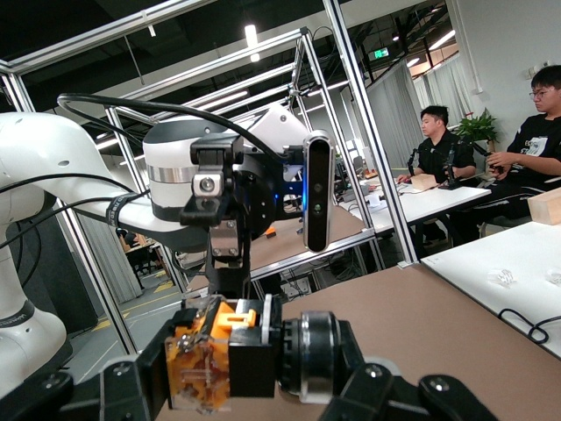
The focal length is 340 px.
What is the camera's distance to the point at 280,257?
2031 mm

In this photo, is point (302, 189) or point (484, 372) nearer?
point (302, 189)

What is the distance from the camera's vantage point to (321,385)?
123 millimetres

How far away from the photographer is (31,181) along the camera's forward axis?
436mm

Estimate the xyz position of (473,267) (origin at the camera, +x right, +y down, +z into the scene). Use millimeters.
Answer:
(618, 181, 1089)

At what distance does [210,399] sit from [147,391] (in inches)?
0.91

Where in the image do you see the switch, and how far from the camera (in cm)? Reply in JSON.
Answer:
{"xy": [220, 361], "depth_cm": 12.4}

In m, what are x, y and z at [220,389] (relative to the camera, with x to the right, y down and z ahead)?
(-0.023, 0.066, 0.125)

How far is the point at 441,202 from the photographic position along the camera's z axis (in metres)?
2.098

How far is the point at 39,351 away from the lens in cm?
67.9

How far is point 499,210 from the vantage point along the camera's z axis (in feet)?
6.967

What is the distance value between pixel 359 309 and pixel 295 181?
34.83 inches

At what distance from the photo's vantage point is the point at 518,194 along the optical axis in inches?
79.86

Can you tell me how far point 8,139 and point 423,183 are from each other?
8.423 feet

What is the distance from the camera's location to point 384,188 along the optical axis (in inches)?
50.03

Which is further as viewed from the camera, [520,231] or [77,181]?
[520,231]

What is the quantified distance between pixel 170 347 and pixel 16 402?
4.7 cm
